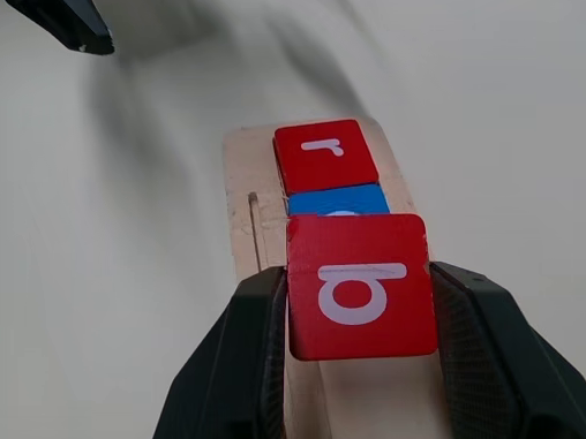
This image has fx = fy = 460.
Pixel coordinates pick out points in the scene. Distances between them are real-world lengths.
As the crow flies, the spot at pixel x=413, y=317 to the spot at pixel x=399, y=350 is 0.7 cm.
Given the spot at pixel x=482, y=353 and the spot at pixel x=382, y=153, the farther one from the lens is the spot at pixel x=382, y=153.
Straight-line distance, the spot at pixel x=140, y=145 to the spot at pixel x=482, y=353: 15.3 cm.
